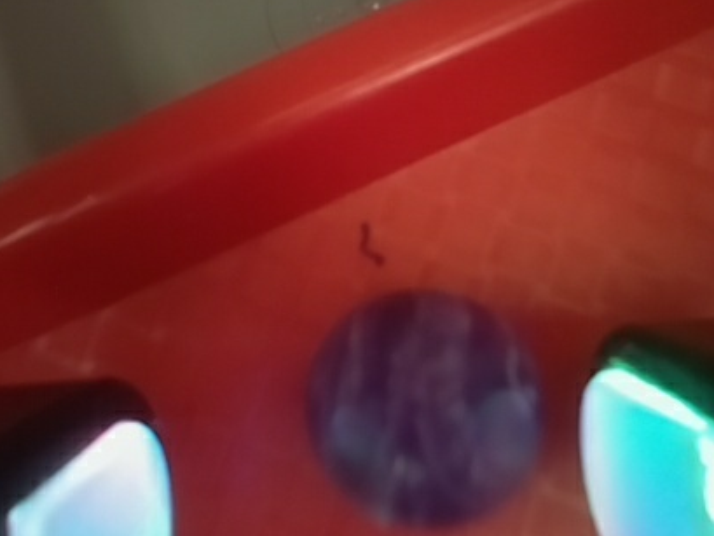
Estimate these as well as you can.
(1) Would a gripper entering from the right border of the photo reach the red tray near 685,109 sooner than one entering from the left border?
Solution: yes
(2) Where would you grab the red tray near 685,109, its left or right side, to pull it out toward the nearest side edge of the image?
Solution: right
